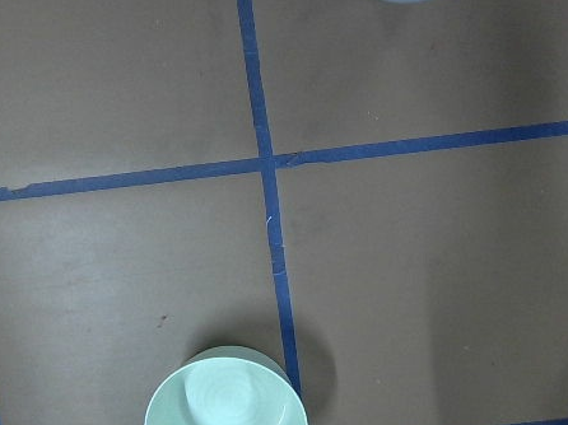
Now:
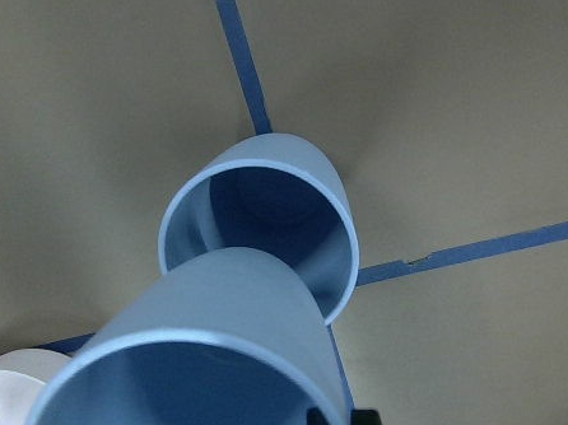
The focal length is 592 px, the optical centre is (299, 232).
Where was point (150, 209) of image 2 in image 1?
out of view
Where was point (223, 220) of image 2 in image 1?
out of view
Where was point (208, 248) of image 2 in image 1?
out of view
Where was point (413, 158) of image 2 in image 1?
[15, 108]
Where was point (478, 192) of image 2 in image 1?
[63, 141]
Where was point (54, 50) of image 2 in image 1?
out of view
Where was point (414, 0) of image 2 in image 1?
out of view
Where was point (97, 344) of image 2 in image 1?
out of view
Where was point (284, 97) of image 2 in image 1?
out of view
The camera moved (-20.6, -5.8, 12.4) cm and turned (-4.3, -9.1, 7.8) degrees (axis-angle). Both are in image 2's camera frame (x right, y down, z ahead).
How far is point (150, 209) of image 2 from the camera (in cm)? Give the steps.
Same point in image 1: out of view, so can't triangulate
Depth: about 34.3 cm
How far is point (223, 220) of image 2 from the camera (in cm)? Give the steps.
Same point in image 1: out of view, so can't triangulate
Depth: about 29.6 cm
